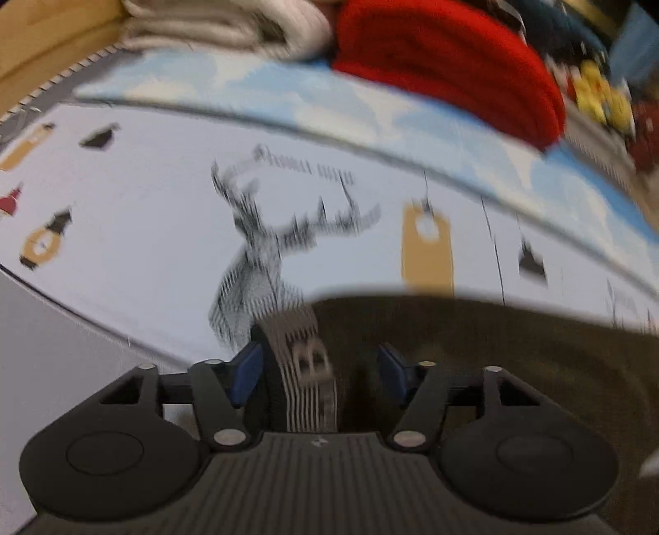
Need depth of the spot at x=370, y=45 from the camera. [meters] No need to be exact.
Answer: 0.49 m
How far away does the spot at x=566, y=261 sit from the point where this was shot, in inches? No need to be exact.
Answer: 14 in
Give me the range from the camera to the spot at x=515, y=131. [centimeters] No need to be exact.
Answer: 55 cm
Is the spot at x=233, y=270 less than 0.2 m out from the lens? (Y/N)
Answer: N
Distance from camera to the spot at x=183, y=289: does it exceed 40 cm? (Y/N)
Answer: N
